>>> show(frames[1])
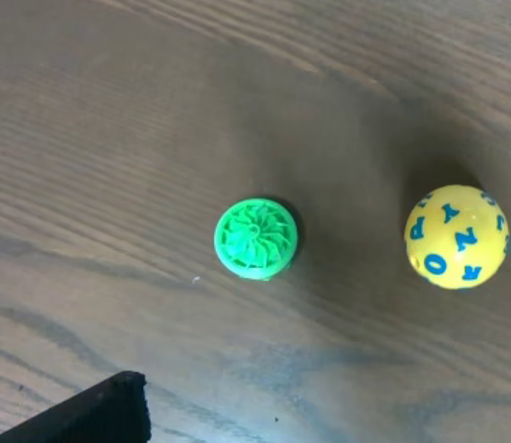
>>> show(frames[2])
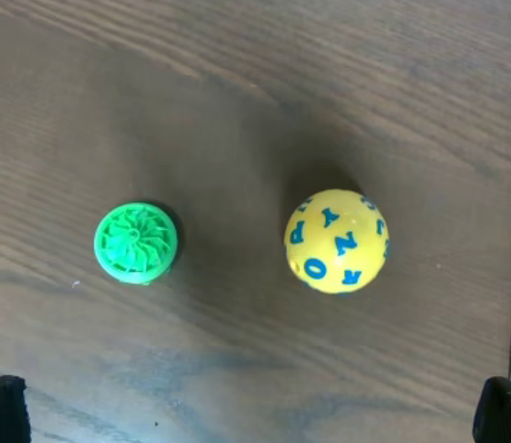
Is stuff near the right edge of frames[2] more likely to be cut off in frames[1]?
Yes.
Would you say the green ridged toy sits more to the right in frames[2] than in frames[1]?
No.
